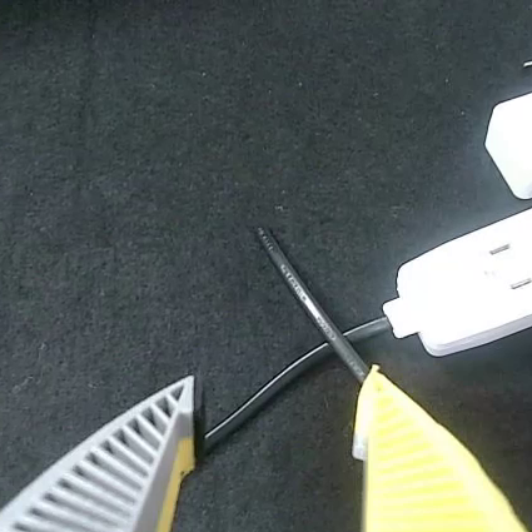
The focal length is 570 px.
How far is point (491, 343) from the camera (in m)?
0.18
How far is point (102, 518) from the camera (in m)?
0.09
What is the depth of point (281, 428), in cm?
17.5
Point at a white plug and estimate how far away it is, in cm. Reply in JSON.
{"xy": [513, 274], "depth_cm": 16.2}
